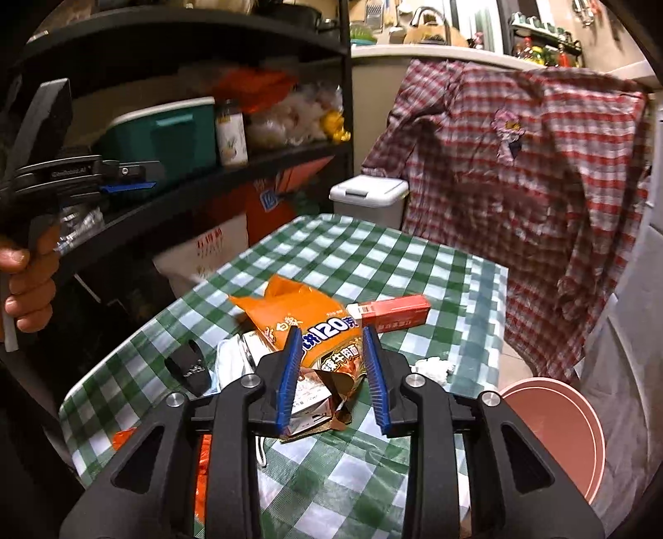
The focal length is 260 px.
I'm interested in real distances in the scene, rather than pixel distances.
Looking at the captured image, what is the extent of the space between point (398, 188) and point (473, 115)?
0.34m

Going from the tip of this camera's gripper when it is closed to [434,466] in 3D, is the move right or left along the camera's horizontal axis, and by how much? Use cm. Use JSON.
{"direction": "right", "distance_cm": 2.1}

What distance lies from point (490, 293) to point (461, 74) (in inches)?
25.30

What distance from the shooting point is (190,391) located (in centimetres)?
23.2

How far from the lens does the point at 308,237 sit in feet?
1.72

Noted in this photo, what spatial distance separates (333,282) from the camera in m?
0.40

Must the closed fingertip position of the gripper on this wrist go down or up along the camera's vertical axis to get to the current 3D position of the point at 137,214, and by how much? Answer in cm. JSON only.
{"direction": "up", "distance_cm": 13.0}

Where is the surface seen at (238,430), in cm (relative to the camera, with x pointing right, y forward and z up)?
(-2.2, 5.0, -3.8)

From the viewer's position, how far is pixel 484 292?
36.2cm

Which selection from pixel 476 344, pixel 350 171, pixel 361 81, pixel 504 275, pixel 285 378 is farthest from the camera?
pixel 350 171

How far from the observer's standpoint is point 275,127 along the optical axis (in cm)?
59.8

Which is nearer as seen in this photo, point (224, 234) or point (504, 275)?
point (504, 275)

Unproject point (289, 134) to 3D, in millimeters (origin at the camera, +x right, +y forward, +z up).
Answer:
(-125, 668, 403)

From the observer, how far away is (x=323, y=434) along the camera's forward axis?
205 millimetres

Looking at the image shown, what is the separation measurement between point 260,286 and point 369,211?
0.41m

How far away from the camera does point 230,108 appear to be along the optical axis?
16.70 inches

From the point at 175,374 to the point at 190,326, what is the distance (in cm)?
10.0

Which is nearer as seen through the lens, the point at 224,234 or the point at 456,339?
the point at 456,339

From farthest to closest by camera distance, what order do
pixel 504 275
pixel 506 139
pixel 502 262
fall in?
pixel 502 262 → pixel 506 139 → pixel 504 275

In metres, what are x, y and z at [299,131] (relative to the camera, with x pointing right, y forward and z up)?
(-0.104, 0.732, 0.452)

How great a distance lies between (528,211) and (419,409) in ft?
2.15

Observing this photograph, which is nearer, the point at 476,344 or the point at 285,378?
the point at 285,378

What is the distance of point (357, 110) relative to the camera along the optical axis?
76.3 centimetres

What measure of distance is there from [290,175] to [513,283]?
27.89 inches

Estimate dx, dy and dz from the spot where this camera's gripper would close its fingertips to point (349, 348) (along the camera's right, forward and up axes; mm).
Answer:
(15, 93, -32)

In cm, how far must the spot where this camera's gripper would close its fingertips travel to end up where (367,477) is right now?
15.0

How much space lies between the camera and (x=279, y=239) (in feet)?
1.71
